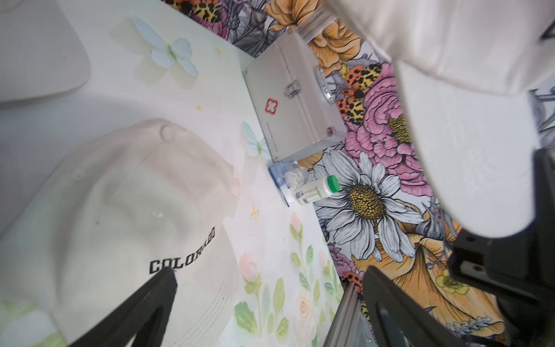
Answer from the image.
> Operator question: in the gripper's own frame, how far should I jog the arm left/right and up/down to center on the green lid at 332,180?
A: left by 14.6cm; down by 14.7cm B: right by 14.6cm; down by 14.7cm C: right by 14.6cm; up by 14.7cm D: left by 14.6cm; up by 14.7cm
B
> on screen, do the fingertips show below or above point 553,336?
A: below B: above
B
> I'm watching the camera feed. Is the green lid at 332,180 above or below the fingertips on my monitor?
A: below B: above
B
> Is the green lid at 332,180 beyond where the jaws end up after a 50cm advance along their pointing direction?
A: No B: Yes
A
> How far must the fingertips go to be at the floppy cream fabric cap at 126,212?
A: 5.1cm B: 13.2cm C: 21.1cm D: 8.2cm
B
